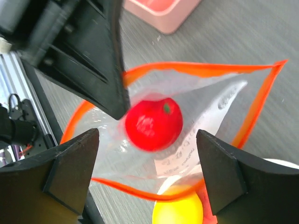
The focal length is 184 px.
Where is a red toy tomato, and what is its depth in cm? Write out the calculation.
Position in the image: (153, 123)
Edges: (124, 128), (182, 121)
Size in the image = sqrt((182 - 124)^2 + (128 - 121)^2) = 58 px
True size: about 7.5 cm
Depth = focal length * true size / size in the image = 184 * 7.5 / 58 = 23.8 cm
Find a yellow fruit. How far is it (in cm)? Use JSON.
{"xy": [180, 211], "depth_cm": 23.2}
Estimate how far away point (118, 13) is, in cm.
12.8
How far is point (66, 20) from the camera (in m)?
0.117
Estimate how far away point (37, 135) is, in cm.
46.8
